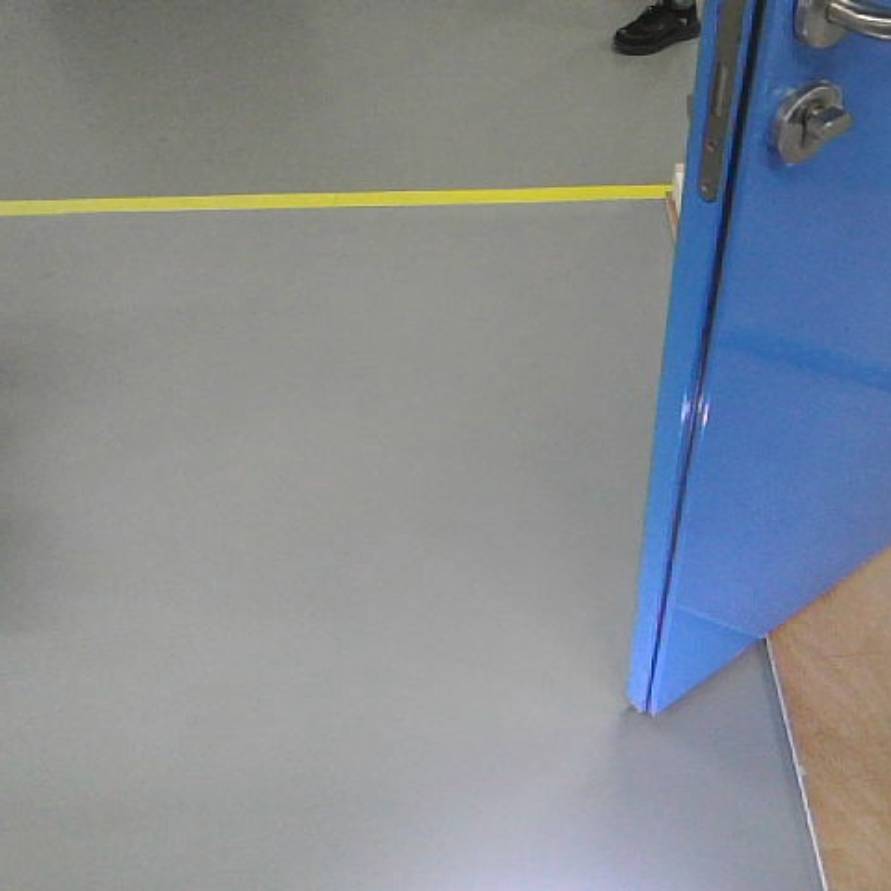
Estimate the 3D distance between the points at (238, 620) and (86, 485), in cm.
43.7
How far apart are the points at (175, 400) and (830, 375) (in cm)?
134.0
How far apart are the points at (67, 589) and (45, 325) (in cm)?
67.2
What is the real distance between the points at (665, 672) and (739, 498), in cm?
33.9
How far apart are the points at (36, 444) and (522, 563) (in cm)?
94.6
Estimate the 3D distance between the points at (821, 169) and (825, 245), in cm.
8.9
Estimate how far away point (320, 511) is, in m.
1.563
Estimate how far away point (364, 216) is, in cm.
207.1
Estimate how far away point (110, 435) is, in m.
1.705
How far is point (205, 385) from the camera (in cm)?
180.6
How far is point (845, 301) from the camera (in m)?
0.839
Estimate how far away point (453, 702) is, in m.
1.350
